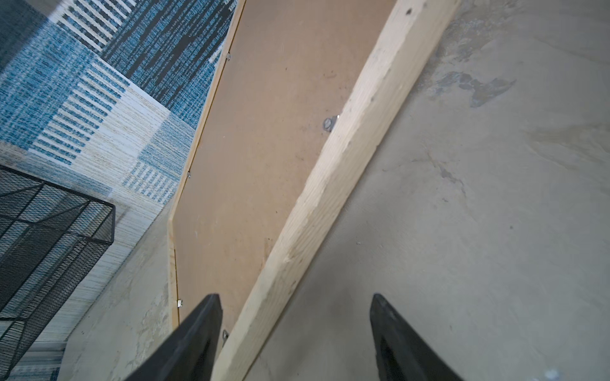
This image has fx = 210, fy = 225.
Prompt: How far to go forward till I'm level with the brown backing?
Response: In the pointing direction, the distance still to close between the jaws and the brown backing is 14.3 centimeters.

Prompt: how do i move the hand so it points straight at the brown backing, left/right and up/down
Response: To aim the arm at the brown backing, jog it 0.9 centimeters right and 10.4 centimeters up.

